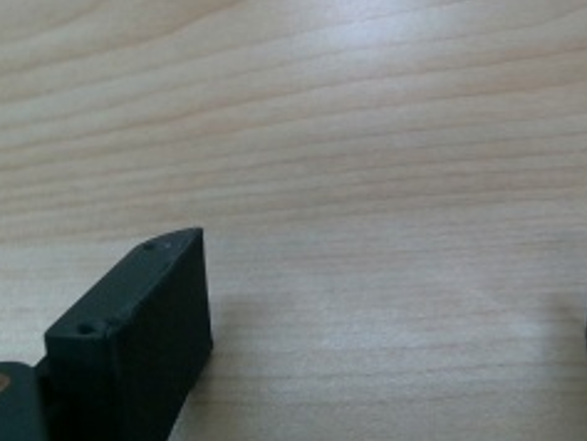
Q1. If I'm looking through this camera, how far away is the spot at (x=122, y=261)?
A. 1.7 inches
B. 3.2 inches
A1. B. 3.2 inches

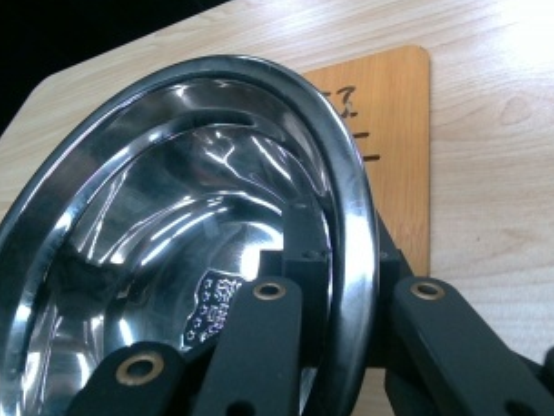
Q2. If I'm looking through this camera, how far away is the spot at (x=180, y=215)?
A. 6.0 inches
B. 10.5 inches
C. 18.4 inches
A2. A. 6.0 inches

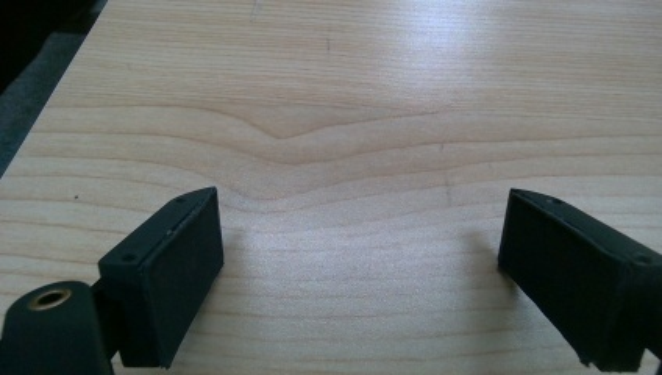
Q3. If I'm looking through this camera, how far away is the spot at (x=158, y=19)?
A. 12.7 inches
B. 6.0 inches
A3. B. 6.0 inches

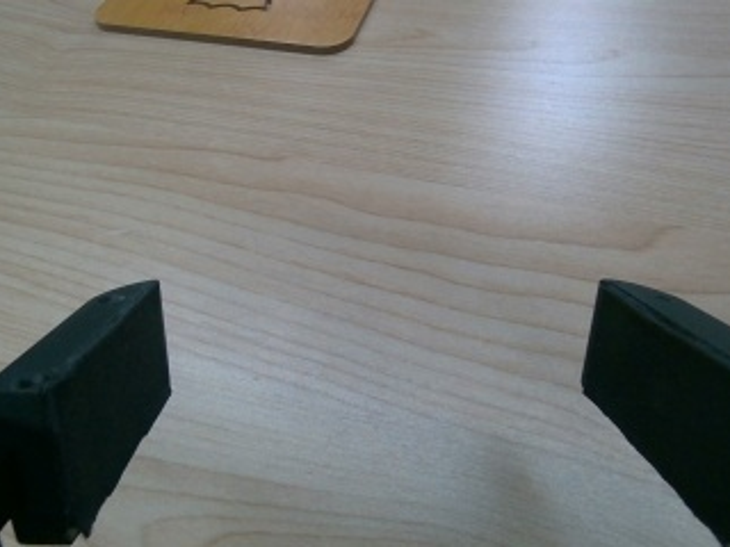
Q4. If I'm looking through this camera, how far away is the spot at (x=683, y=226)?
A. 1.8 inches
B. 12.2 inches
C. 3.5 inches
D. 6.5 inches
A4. D. 6.5 inches

